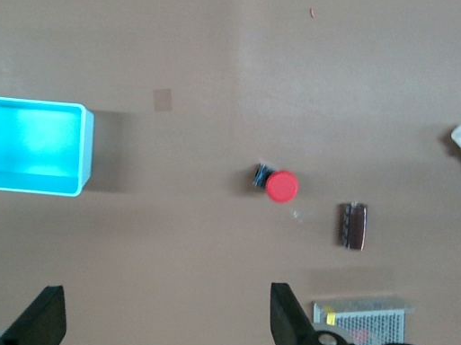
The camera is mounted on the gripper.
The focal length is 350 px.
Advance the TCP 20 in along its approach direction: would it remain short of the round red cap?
no
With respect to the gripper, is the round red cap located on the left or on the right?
Pretty sure it's right.
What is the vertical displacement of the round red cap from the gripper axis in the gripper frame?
Estimate: 0.3 in up.
